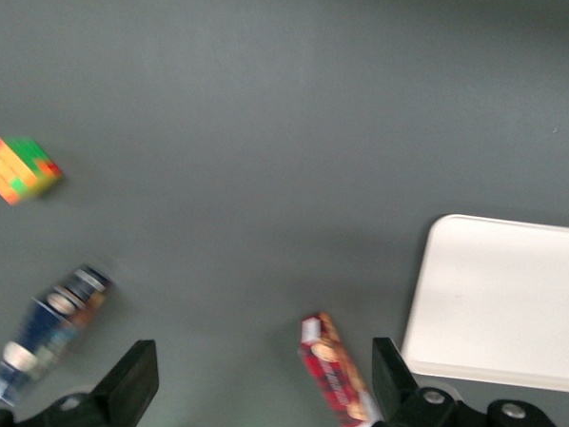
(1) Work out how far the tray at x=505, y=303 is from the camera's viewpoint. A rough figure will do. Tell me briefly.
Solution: Approximately 57 cm.
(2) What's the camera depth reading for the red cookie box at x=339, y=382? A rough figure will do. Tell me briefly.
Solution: The camera is 51 cm from the red cookie box at x=339, y=382.
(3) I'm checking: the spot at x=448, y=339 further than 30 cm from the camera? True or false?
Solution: true
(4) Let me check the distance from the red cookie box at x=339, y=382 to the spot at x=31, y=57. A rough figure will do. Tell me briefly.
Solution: Looks like 61 cm.
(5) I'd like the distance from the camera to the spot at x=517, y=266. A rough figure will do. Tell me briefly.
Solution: Its depth is about 55 cm.
